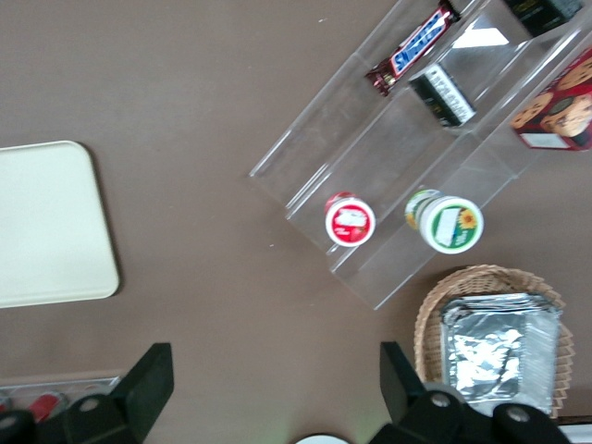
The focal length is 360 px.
So how far away from us is pixel (537,227) in this picture (cm)? 57.0
i need the depth for pixel (43,339)
(Unit: cm) 63.8
Guess how far pixel (522,330) is from the lens. (Unit: cm) 53.8
Need the camera-distance difference: pixel (123,265) minus pixel (169,361). (Unit: cm) 46.4
